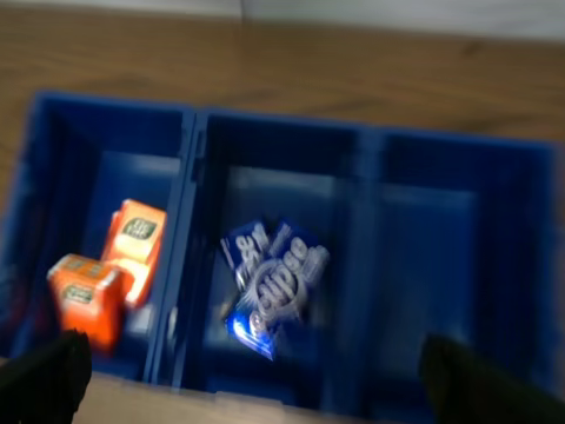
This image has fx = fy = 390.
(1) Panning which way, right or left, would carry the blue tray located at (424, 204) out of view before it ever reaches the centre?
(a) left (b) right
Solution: a
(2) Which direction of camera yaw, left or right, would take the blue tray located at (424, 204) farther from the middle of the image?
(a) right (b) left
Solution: b
